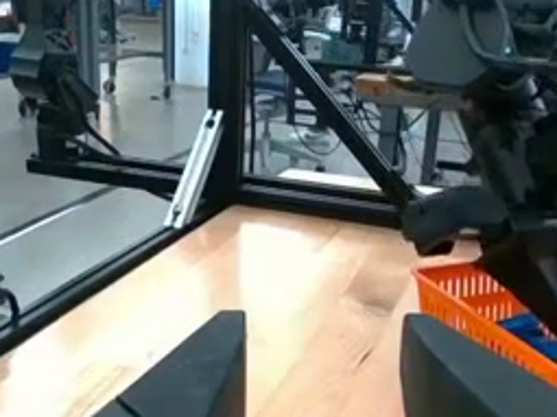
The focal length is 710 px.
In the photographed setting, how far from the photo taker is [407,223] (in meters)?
0.453

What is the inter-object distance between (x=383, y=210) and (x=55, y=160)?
429 mm

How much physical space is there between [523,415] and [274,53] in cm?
74.8

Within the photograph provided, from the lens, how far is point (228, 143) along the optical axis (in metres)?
0.813

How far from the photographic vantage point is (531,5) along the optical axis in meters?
0.453

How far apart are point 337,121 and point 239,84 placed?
11.9 cm

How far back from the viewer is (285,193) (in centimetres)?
81.0

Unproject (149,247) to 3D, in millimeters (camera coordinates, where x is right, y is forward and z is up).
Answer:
(-122, 670, -38)

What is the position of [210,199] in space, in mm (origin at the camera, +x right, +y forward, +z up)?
(-78, 809, 10)

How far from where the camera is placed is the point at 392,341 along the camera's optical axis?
51.9 centimetres

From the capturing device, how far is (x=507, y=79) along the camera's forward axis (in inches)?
17.03

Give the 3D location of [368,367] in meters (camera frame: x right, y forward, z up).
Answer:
(0.061, 0.483, -0.109)

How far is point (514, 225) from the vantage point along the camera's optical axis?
0.431m

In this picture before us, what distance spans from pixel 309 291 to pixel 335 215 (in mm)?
203

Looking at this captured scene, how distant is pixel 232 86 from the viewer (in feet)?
2.612

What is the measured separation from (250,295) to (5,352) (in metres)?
0.196

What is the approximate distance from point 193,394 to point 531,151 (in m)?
0.400

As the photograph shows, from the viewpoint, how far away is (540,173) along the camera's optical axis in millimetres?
434
